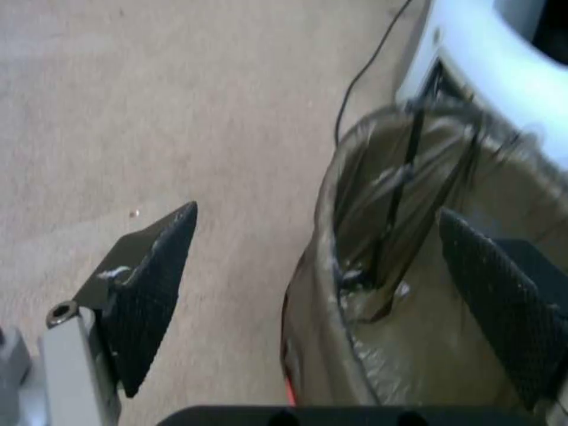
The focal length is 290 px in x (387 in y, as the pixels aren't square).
Taking depth into account, point (83, 60) and point (418, 214) are 64 cm apart.
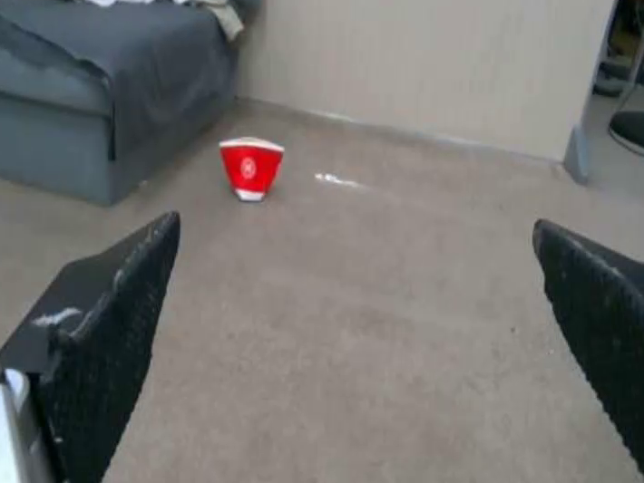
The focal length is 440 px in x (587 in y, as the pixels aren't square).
Taking depth into account, point (466, 355) and point (197, 18) are 89 cm apart.
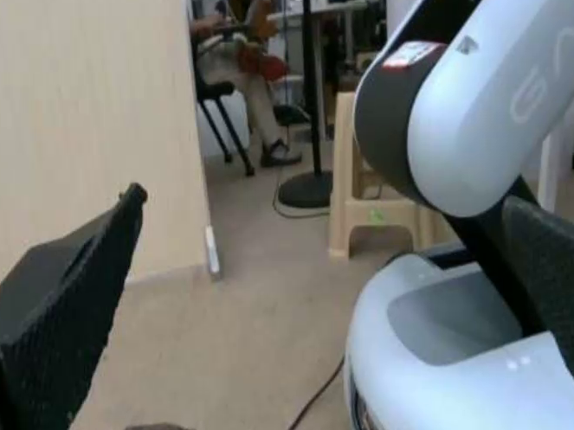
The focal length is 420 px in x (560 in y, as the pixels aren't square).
Taking depth into account, point (128, 62) and point (448, 127) are 114 cm apart.
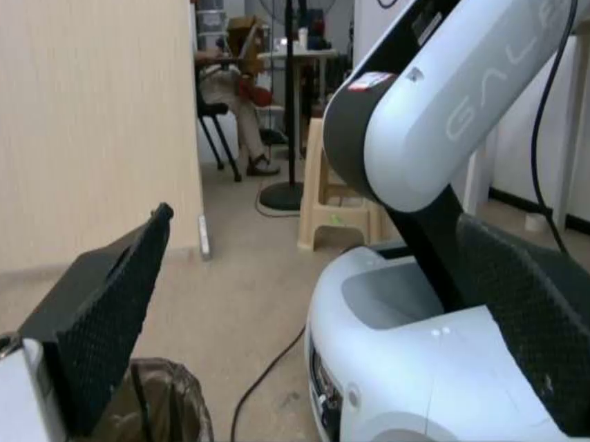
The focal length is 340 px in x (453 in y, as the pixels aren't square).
Taking depth into account, point (191, 280) and point (78, 236) are 50 cm apart.
